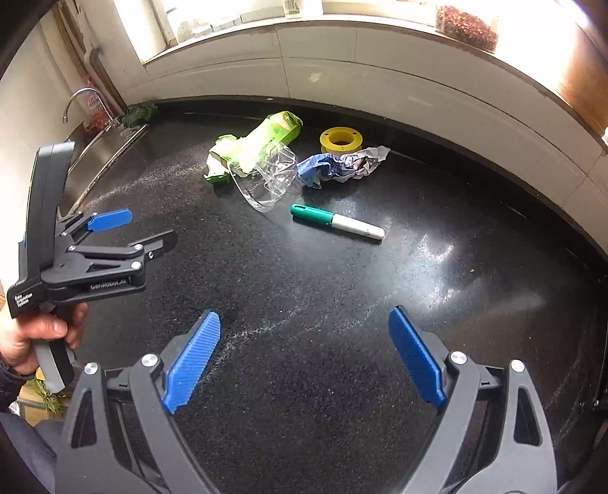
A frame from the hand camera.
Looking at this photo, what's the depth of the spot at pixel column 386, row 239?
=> 228 millimeters
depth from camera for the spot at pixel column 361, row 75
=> 226 millimeters
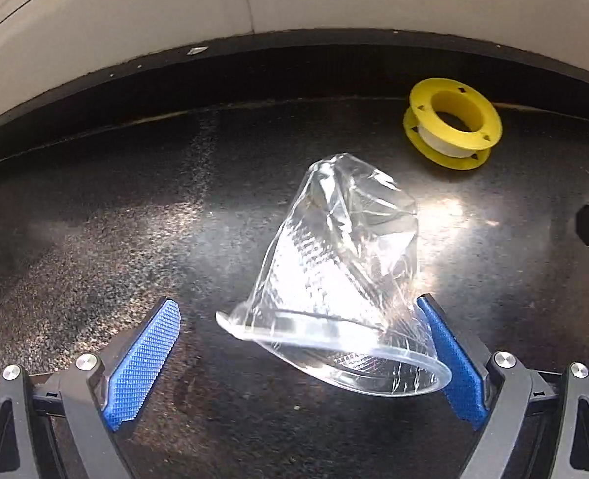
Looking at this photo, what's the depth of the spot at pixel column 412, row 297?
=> 122 millimeters
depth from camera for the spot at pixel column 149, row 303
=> 129 millimeters
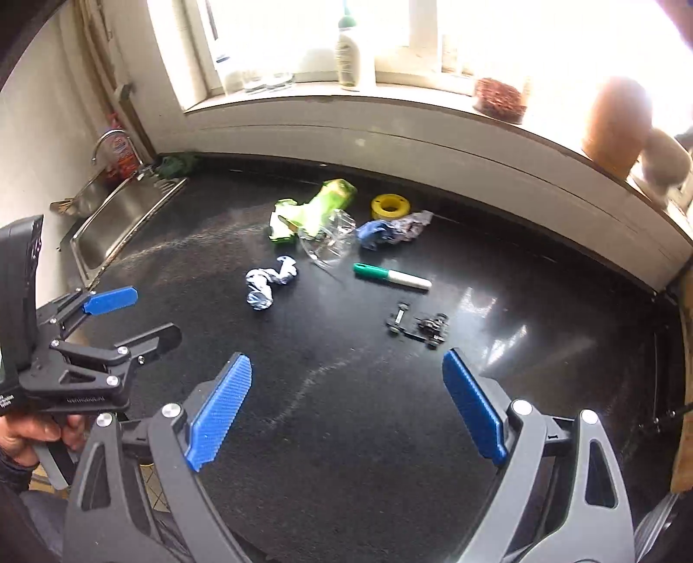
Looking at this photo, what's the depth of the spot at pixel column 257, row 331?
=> 314 millimeters
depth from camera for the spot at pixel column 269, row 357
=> 294 millimeters
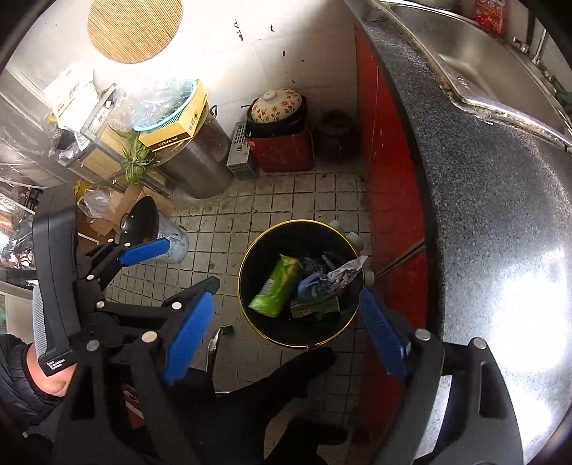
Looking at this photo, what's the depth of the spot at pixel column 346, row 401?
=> 696 millimeters
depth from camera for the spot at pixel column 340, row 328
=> 369 millimeters
